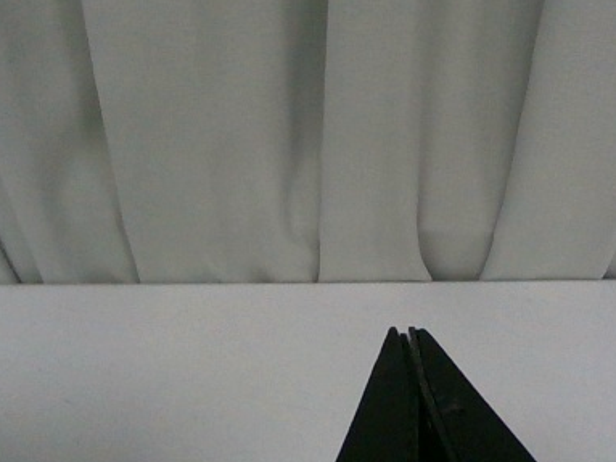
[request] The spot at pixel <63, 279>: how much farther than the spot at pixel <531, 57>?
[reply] 136 millimeters
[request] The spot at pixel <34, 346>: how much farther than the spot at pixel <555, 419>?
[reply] 74 millimeters
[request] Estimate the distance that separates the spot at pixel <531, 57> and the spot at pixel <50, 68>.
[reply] 293 millimeters
